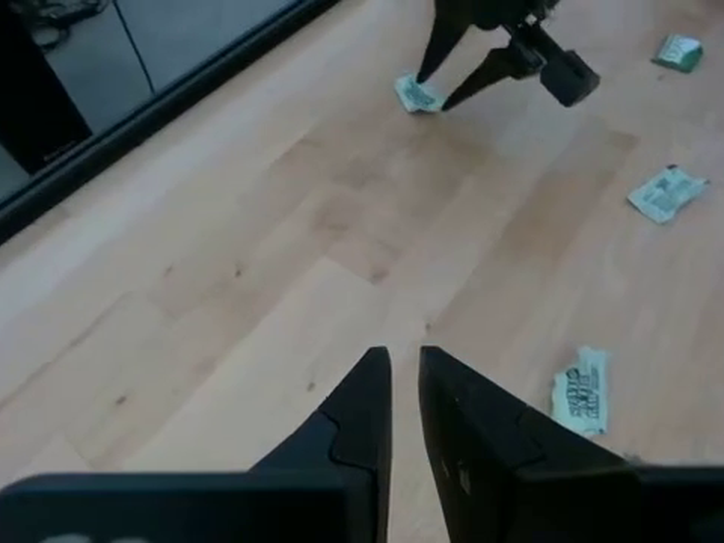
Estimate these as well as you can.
Could you estimate how far point (103,144) is from the camera? Answer in centimetres.

40.1 centimeters

camera to point (343,88) distance pls
Answer in centimetres.

46.0 centimeters

depth from camera for point (561,98)
Answer in centimetres.

34.7 centimeters

closer one? point (356,426) / point (166,358)

Point (356,426)

Determine whether point (208,251) is positioned at a distance of less than 50 centimeters from the camera.

Yes

Need depth of point (690,261) from the camera. Answer in centimetres.

34.4 centimeters

